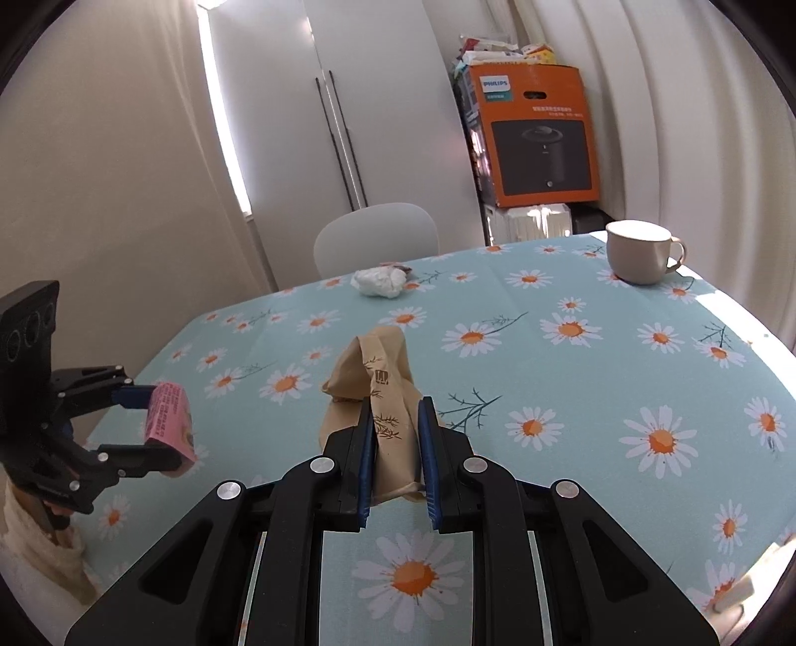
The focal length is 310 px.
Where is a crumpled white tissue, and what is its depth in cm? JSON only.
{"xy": [378, 282], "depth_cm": 42.9}
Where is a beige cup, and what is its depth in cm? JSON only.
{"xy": [642, 257], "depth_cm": 27.6}
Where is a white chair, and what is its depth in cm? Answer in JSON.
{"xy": [378, 233], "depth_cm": 91.3}
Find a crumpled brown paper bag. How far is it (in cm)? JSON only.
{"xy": [371, 368], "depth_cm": 12.1}
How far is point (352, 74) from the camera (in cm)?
90.1
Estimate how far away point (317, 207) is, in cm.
121.8
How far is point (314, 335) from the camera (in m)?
0.399
